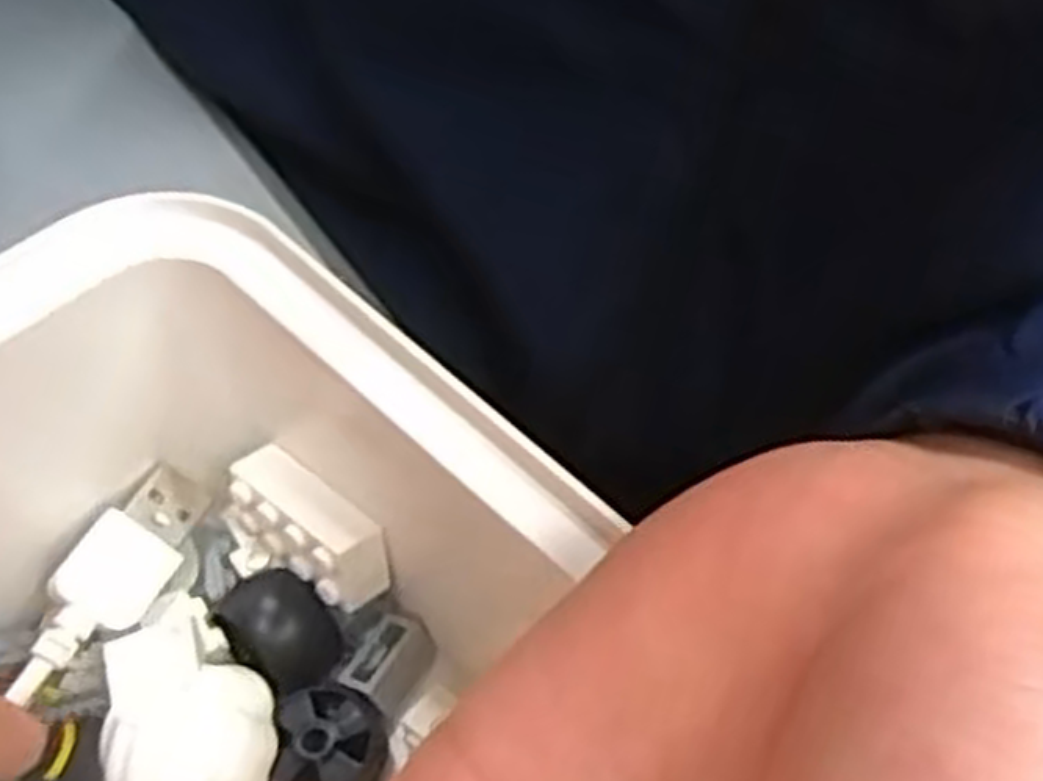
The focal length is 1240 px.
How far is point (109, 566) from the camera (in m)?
0.214
